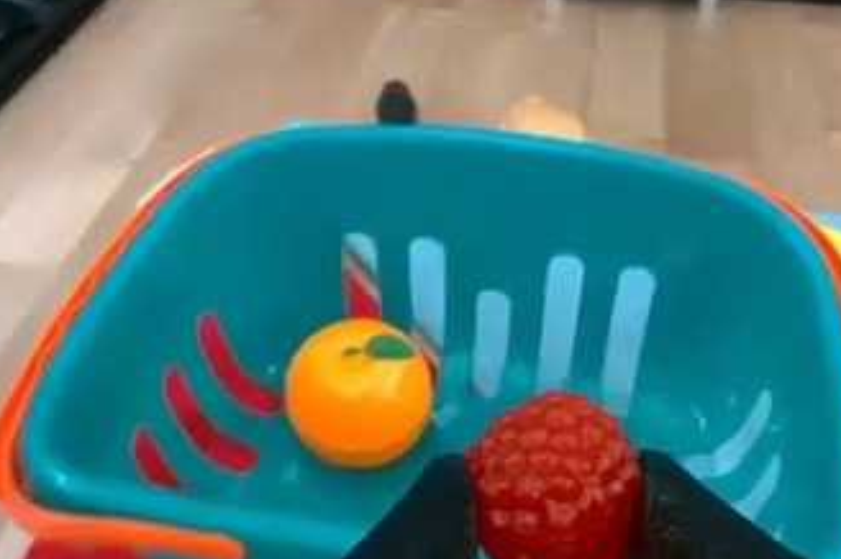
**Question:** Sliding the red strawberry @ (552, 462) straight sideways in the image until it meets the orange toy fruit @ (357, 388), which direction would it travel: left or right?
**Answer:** left

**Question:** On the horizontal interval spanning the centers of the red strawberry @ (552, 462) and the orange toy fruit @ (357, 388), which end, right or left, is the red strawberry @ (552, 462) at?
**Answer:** right

